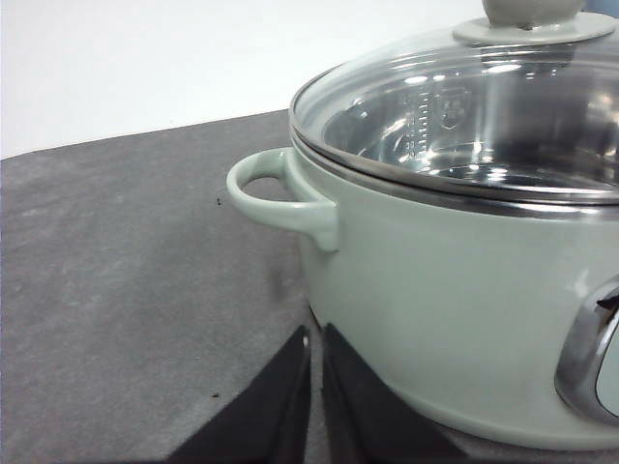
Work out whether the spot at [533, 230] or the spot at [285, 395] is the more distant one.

I think the spot at [533, 230].

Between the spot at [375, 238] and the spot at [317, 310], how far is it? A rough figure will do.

~0.10 metres

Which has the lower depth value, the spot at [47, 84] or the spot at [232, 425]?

The spot at [232, 425] is closer to the camera.

